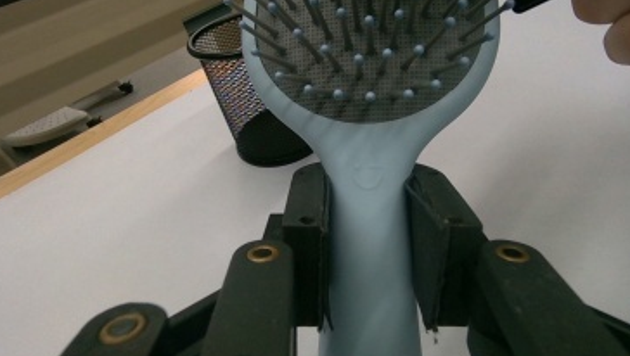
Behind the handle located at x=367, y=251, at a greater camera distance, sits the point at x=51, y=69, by 1.113 meters.
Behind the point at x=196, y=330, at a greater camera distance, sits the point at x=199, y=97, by 0.362 meters.
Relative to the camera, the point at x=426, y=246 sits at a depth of 0.079 meters.
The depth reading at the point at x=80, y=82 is 1.271 meters.
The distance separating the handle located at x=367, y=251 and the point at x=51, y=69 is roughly 1.441 meters.
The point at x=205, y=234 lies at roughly 0.267 meters from the camera.
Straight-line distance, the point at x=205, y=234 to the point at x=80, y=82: 1.280 meters.
